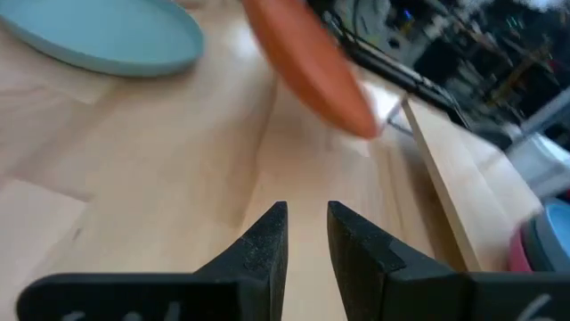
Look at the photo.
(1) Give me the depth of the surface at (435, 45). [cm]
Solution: 387.7 cm
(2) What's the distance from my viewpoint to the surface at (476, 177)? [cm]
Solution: 35.3 cm
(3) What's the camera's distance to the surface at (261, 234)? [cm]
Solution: 7.8 cm
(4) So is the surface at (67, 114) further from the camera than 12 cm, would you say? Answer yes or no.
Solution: yes
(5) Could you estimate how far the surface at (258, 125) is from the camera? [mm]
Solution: 304 mm
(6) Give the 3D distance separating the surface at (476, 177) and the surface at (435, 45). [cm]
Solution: 427.1 cm
